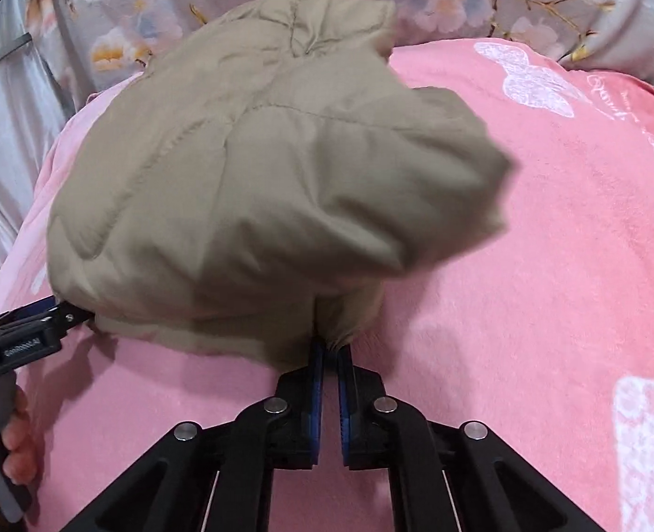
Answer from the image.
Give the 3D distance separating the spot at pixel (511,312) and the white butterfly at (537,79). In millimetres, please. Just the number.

442

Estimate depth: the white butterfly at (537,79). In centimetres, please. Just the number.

30.3

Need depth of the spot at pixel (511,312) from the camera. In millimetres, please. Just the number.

130

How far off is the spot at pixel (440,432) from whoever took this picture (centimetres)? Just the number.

7.0

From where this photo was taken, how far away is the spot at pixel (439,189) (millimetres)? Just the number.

63

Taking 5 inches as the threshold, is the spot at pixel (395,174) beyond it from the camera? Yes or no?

No

